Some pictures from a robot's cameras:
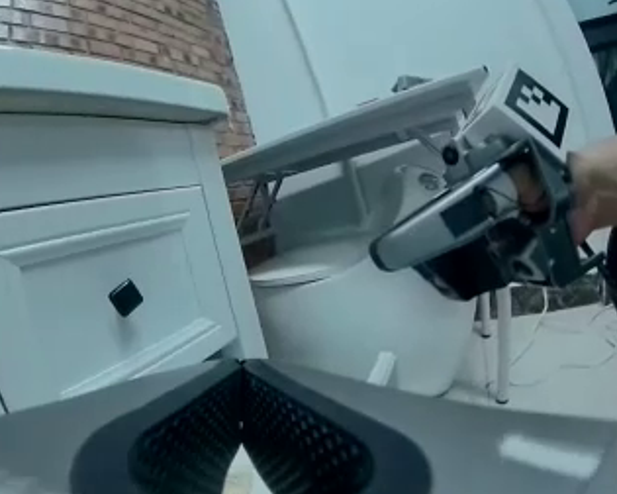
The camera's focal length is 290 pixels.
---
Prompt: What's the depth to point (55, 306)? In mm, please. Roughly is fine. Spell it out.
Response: One hundred ninety-eight millimetres

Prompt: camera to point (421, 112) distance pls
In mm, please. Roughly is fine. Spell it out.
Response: Five hundred ninety-six millimetres

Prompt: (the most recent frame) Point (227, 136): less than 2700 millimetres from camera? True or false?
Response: True

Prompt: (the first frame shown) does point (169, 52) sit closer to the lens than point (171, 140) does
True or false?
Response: False

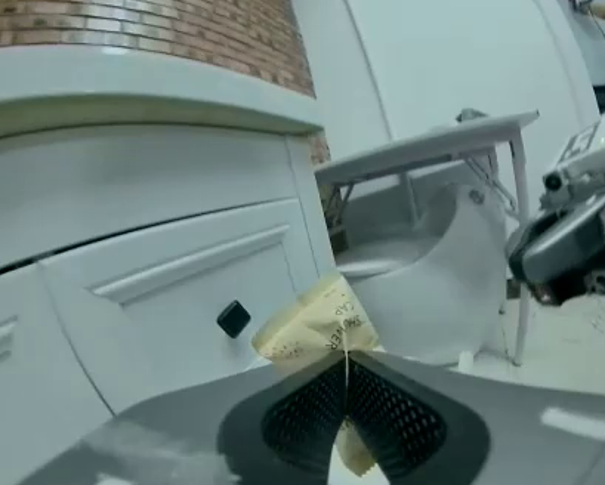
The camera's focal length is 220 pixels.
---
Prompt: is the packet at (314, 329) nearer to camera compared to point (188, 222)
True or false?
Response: True

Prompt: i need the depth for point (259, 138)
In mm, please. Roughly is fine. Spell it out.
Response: Two hundred seventy-one millimetres

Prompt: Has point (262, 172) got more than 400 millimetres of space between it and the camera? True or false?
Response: False

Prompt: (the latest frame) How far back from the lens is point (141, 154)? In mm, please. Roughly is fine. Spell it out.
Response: One hundred seventy millimetres

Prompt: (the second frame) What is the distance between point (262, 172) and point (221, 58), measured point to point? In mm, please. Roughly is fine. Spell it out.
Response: Eight hundred twenty-one millimetres

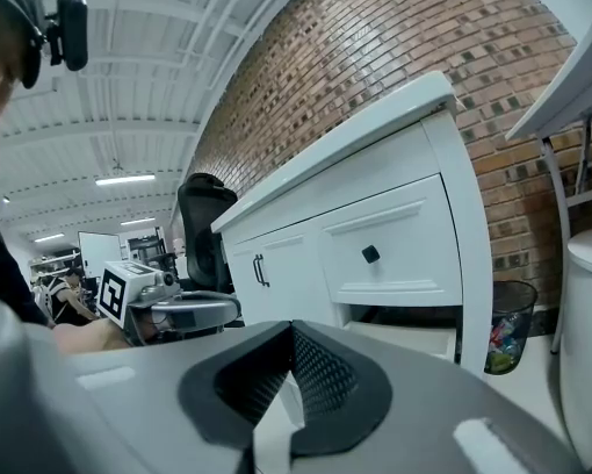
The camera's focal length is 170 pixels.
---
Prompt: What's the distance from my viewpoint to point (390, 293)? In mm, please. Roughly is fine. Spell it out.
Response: Three hundred thirteen millimetres

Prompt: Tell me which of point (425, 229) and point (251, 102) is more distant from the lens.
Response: Point (251, 102)

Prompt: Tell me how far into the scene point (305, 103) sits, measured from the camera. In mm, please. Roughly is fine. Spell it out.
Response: Nine hundred five millimetres

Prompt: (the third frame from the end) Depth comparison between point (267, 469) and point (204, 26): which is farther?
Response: Point (204, 26)

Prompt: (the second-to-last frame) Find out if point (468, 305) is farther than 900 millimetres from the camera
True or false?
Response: False

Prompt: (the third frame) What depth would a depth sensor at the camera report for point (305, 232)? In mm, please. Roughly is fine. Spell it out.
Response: Four hundred fifty-five millimetres

